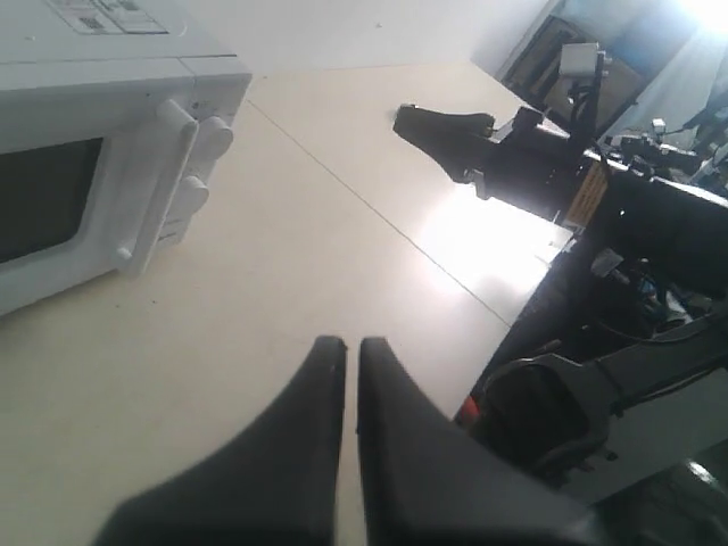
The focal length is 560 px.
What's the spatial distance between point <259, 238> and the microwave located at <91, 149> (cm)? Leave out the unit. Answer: 32.8
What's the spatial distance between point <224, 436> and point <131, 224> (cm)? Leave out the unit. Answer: 20.8
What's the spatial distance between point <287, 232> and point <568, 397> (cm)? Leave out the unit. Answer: 42.1
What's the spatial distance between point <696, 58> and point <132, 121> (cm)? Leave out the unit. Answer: 304.3
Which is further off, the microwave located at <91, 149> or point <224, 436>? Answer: point <224, 436>
